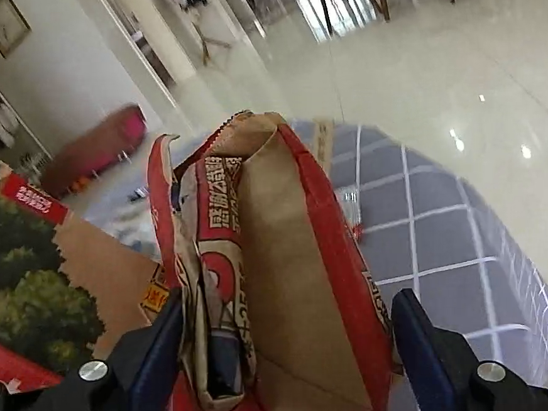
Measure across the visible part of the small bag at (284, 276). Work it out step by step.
Physical size ~ 5.4 cm
Opposite edges: (181, 287), (366, 269)
Size in the image = sqrt((366 - 181)**2 + (287 - 269)**2) = 186 px
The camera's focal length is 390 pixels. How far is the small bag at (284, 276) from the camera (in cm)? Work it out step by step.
Depth = focal length * physical size / size in the image = 390 * 5.4 / 186 = 11.3 cm
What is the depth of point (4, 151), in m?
2.821
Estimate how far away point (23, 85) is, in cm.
267.3
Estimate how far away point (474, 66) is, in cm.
151.6
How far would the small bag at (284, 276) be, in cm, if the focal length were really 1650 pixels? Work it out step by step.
Depth = focal length * physical size / size in the image = 1650 * 5.4 / 186 = 47.9 cm
